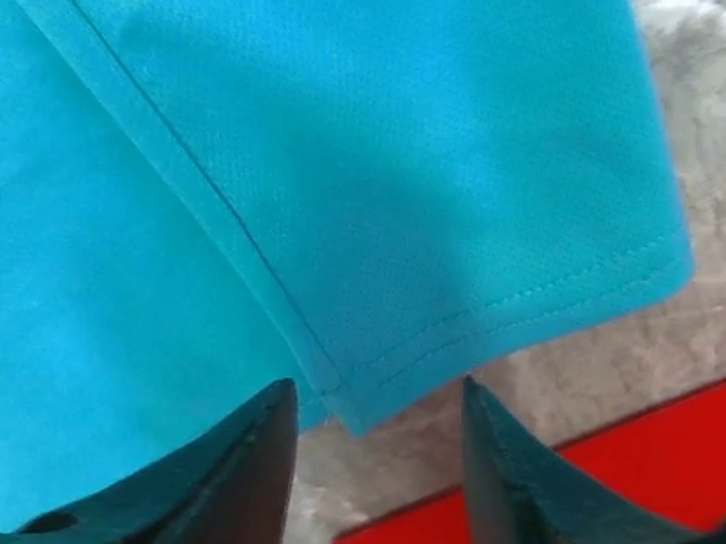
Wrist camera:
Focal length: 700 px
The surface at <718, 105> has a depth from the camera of 171 mm.
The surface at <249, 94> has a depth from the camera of 143 mm.
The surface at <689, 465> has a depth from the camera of 199 mm.
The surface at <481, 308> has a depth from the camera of 171 mm.
